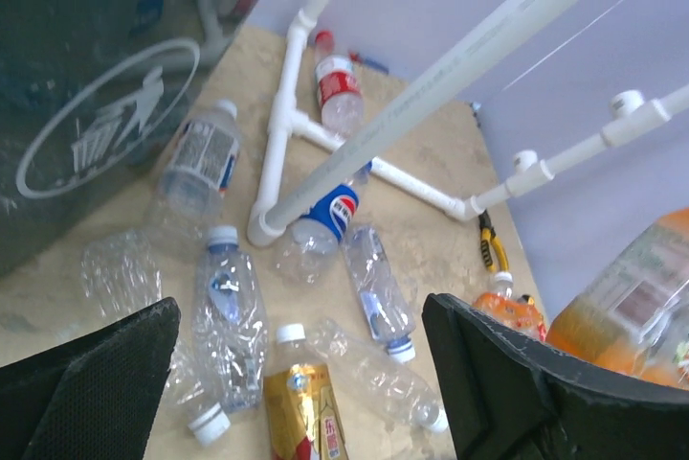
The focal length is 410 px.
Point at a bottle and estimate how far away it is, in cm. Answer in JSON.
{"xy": [305, 426], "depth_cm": 37.0}
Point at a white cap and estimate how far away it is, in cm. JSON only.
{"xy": [210, 425], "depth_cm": 34.9}
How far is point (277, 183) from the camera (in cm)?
50.6
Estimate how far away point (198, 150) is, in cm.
41.3
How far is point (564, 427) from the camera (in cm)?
6.7
